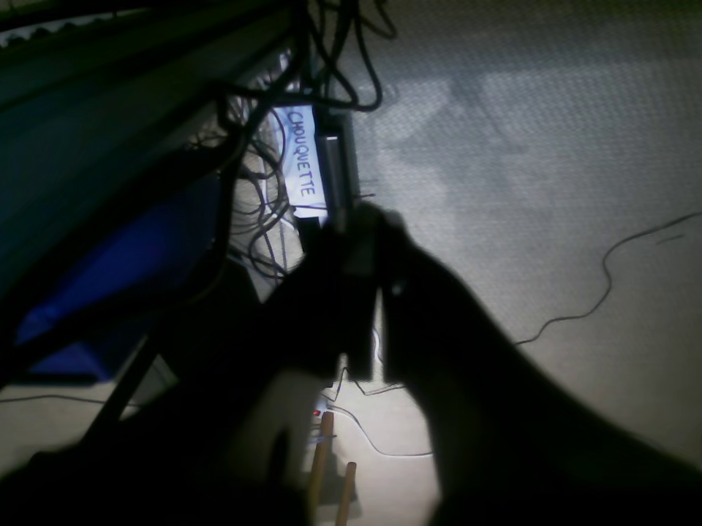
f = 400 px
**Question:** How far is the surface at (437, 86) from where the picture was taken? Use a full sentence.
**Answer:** The camera sees the surface at (437, 86) at a depth of 491 millimeters.

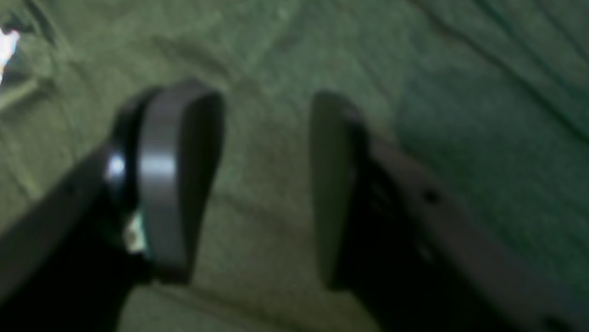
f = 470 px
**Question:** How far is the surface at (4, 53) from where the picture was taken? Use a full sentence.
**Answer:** The camera sees the surface at (4, 53) at a depth of 313 millimeters.

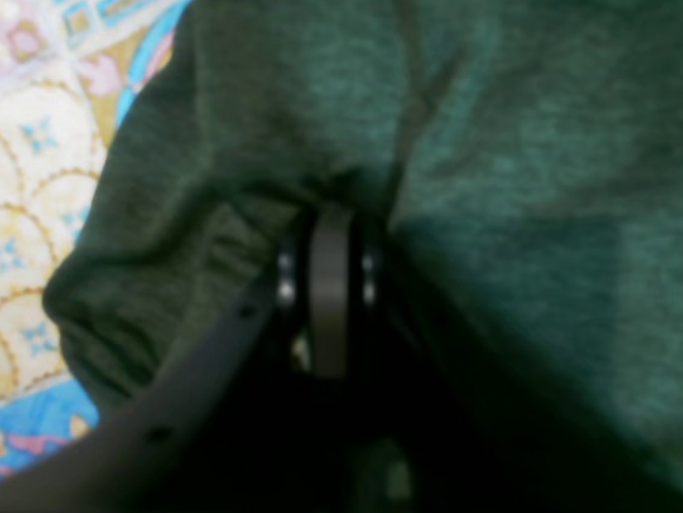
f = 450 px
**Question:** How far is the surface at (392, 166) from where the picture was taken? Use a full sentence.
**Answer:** The camera sees the surface at (392, 166) at a depth of 109 millimeters.

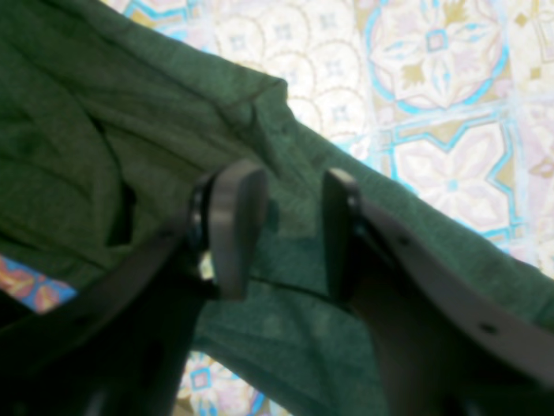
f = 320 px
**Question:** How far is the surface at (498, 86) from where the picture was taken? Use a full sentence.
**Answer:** The camera sees the surface at (498, 86) at a depth of 191 millimeters.

